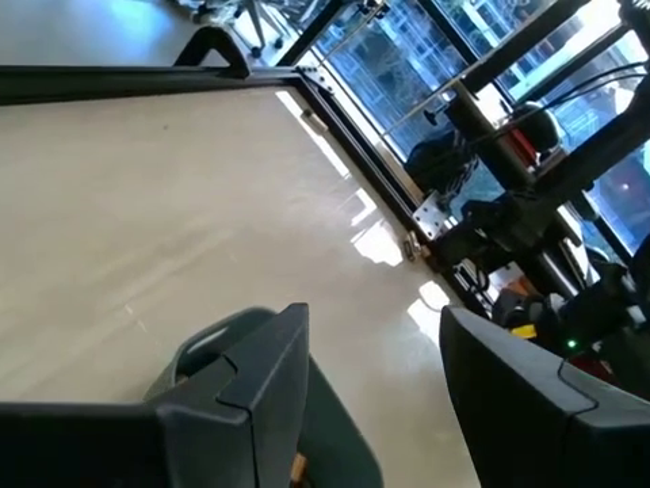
**How far off is the spot at pixel x=72, y=102 from whoever took this picture? No need to be exact.**
~0.36 m

**Depth of the spot at pixel x=310, y=157 from the viewer? No need to be exact.**
~0.59 m

**Give the depth of the spot at pixel x=367, y=270 relative to the camera. No need to be exact.**
~0.54 m

**What distance separates the spot at pixel x=400, y=221 from the camera? No need to be exact.**
~0.68 m

**please estimate depth for the spot at pixel x=325, y=107
No need to be exact.**
~0.68 m

